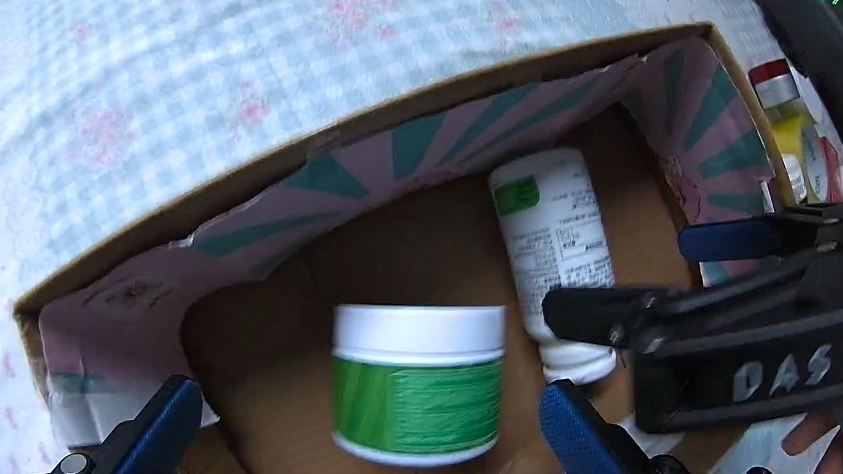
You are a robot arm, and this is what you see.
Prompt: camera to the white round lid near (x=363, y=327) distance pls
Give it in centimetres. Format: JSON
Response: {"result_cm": 13.7}

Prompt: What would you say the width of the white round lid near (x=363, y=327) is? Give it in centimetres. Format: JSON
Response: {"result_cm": 1.5}

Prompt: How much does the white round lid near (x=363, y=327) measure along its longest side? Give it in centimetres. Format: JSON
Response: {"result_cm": 6.3}

